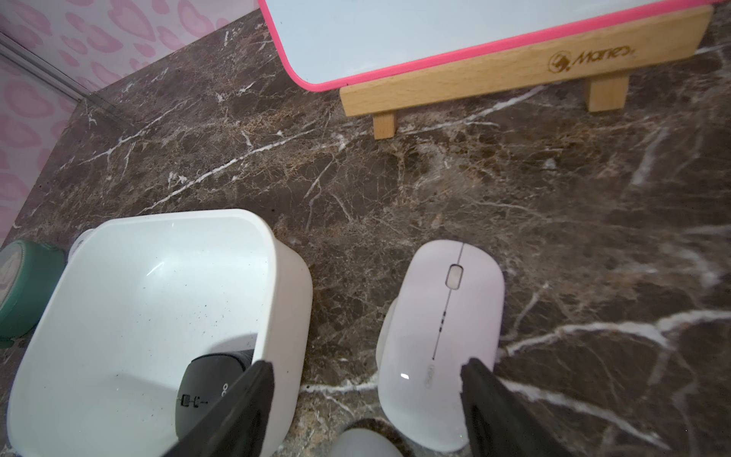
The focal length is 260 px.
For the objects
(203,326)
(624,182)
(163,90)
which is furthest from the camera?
(163,90)

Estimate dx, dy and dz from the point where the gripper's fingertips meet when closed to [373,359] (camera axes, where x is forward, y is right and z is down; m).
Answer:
(0.083, 0.007, 0.034)

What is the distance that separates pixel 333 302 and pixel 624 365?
17.4 centimetres

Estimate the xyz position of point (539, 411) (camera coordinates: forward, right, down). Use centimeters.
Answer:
(13.8, 9.6, 9.2)

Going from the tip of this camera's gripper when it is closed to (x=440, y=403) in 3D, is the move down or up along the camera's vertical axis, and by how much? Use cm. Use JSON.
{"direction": "down", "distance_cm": 3.3}

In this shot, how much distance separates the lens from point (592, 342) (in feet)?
0.458

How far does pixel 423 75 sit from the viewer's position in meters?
0.167

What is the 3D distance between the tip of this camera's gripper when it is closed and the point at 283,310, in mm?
79

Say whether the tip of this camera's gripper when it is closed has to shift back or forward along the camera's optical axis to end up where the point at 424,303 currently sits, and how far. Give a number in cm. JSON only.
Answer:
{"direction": "forward", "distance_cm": 5.3}

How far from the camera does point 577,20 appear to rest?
0.471 feet

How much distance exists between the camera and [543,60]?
0.144 m

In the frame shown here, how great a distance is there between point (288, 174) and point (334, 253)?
0.340ft

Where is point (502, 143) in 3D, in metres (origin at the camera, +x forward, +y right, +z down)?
(0.195, 0.107, -0.061)

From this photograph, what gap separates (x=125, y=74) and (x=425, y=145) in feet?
2.472

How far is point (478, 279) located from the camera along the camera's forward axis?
150 millimetres

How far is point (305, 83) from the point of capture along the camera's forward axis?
213 mm

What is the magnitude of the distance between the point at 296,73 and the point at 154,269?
0.824 ft

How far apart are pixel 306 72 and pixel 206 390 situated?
0.240 metres

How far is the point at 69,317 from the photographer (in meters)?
0.232

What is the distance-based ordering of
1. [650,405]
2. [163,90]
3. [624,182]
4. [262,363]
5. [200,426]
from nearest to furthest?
[200,426] → [262,363] → [650,405] → [624,182] → [163,90]

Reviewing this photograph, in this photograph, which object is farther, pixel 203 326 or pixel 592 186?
pixel 203 326

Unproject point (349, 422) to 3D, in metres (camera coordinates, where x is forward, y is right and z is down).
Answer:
(0.171, -0.009, 0.120)

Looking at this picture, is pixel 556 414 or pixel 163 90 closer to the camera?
pixel 556 414

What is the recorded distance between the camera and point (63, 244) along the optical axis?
0.401m

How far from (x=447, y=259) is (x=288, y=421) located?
0.147m

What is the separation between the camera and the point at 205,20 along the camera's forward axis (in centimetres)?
48.1

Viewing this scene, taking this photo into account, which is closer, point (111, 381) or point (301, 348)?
point (301, 348)
